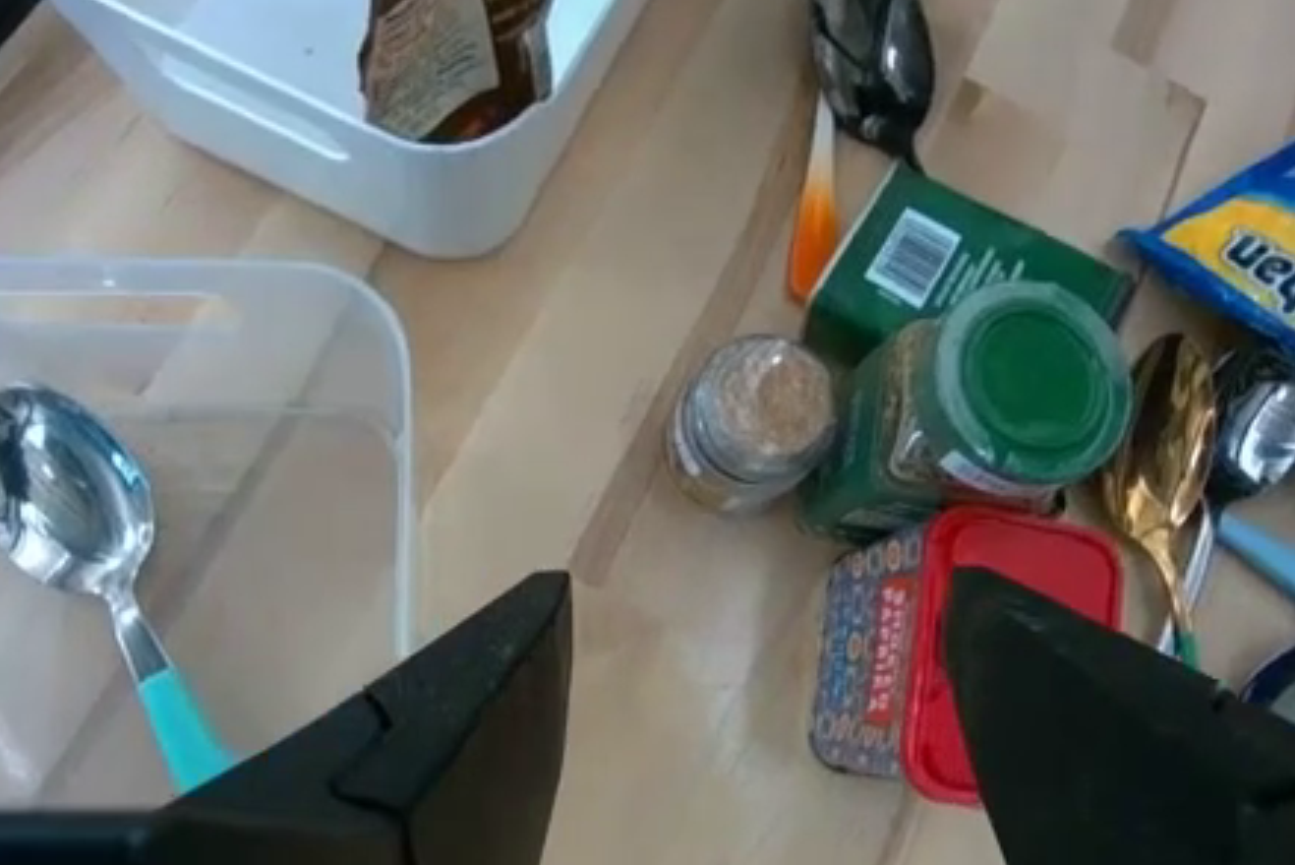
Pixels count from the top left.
1. If the brown packet at x=455, y=51 slid steadily rightward across the picture while the green-lidded jar at x=1019, y=376 stayed put, would their side-to-side gap shrink at first?
Yes.
2. A caption banner slides in from one edge of the photo. From which edge, bottom or top, must it come to cover the brown packet at x=455, y=51 before the green-lidded jar at x=1019, y=376?
Top.
3. With the origin at the green-lidded jar at x=1019, y=376 and x increasing to the left in the image, is the brown packet at x=455, y=51's x coordinate positive or negative?
Positive.
4. Which thirds line would the red-lidded tin at x=1045, y=553 have to cross the centre of the frame to reach: left or right?
Left.
5. Reading the image from its top edge downward, does the teal-handled utensil at x=63, y=488 come after the brown packet at x=455, y=51?
Yes.
